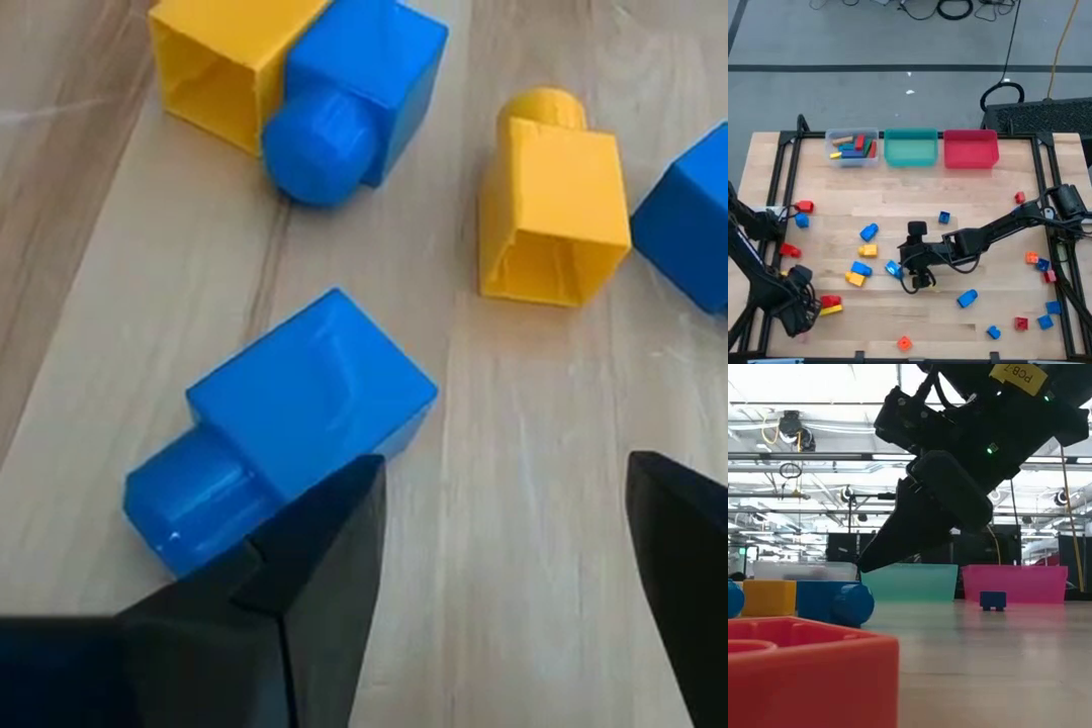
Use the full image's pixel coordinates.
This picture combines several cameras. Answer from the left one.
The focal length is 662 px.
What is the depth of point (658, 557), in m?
0.09
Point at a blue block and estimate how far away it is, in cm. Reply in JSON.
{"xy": [285, 437], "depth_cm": 12.2}
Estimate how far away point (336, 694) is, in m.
0.08
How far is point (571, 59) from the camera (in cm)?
23.8
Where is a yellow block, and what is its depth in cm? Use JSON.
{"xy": [554, 193], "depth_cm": 16.3}
